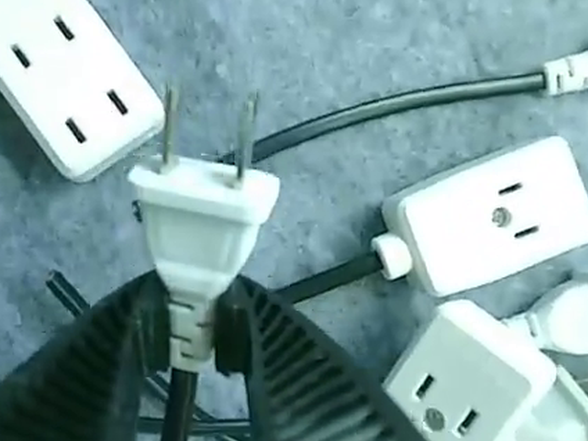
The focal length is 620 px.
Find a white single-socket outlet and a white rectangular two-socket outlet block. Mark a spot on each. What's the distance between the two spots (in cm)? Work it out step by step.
White single-socket outlet: pixel (487, 212), depth ~ 16.4 cm
White rectangular two-socket outlet block: pixel (57, 67), depth ~ 15.3 cm
Difference across the image ~ 11.5 cm
Depth difference = 16.4 - 15.3 = 1.1 cm
Total distance = sqrt(difference across the image**2 + depth difference**2) = sqrt(11.5**2 + 1.1**2) = 11.6 cm
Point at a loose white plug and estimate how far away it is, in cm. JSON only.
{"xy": [583, 316], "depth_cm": 17.6}
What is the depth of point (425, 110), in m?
0.185
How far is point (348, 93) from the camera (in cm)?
18.2
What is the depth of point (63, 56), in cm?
15.3
